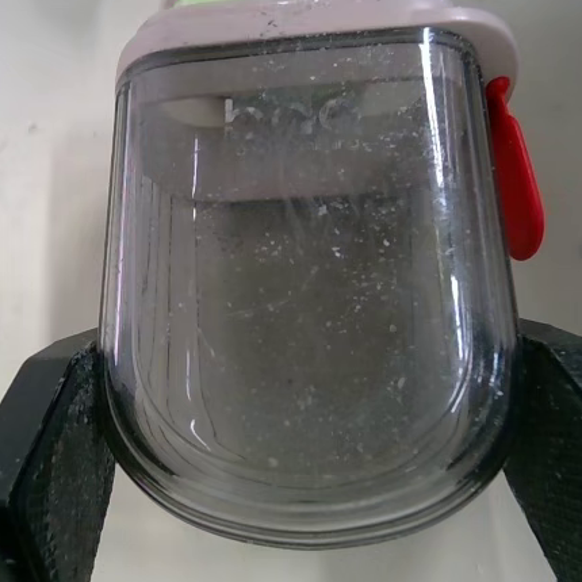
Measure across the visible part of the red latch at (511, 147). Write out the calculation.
Actual span ≈ 3.1 cm
Edges: (500, 77), (530, 257)
Apparent span = √((530 - 500)² + (257 - 77)²) = 182 px
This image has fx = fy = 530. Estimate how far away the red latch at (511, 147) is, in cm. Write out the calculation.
Depth = focal length · actual span / apparent span = 530 · 3.1 / 182 = 9.0 cm
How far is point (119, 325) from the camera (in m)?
0.083
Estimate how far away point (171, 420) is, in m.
0.078
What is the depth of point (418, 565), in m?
0.096
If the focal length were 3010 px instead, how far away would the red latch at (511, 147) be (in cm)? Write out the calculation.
Depth = focal length · actual span / apparent span = 3010 · 3.1 / 182 = 51.3 cm
